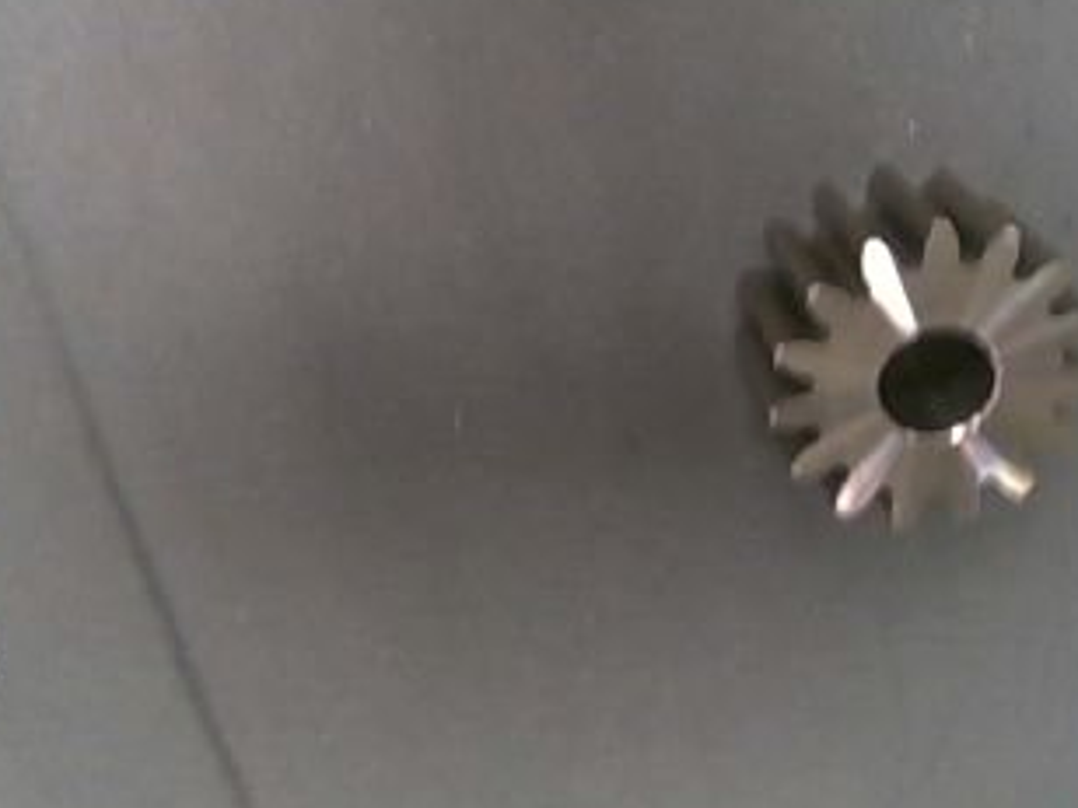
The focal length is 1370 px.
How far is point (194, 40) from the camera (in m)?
0.18
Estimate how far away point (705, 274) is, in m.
0.19
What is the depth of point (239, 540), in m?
0.21
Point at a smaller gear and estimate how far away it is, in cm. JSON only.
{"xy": [911, 330], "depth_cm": 16.9}
